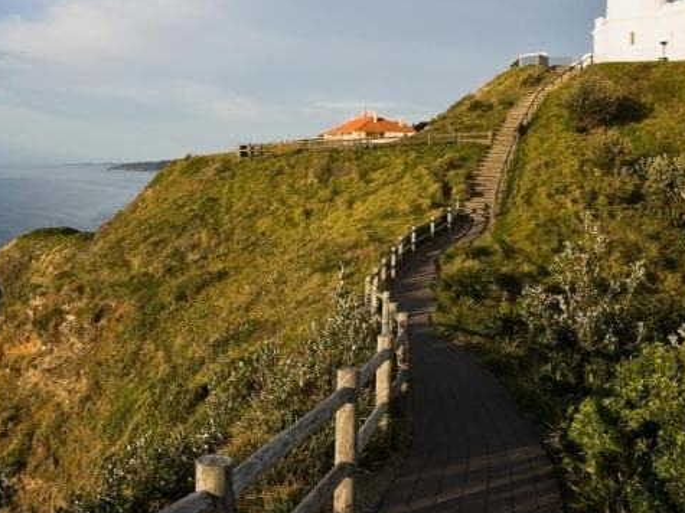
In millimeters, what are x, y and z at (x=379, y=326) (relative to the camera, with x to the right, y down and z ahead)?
(612, 1256, 14348)

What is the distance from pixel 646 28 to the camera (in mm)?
52458

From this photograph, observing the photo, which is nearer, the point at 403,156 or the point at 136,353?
the point at 136,353

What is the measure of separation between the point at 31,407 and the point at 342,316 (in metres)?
16.6

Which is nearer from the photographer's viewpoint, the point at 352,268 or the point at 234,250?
the point at 352,268

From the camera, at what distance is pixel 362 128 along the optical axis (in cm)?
5606

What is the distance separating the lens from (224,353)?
74.5 feet

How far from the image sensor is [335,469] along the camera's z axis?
679cm

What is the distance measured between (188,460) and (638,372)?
5.26 meters

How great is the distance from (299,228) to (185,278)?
629 cm

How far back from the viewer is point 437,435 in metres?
10.5

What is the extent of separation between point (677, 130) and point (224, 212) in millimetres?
23131

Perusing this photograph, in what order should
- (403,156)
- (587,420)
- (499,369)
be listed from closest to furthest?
(587,420) → (499,369) → (403,156)

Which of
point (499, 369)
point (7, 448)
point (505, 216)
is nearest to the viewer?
point (499, 369)

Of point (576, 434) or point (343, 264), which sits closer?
point (576, 434)

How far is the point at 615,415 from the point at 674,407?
875mm

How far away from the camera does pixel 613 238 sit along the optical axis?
3069 centimetres

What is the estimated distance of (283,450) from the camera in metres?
5.37

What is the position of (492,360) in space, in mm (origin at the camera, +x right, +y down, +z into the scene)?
(2722, 1942, 15120)

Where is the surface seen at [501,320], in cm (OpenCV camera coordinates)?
(338, 139, 1770)

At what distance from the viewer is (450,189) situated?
36.9 metres

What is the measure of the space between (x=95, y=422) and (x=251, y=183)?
19.5 m

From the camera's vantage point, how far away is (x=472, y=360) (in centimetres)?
1536
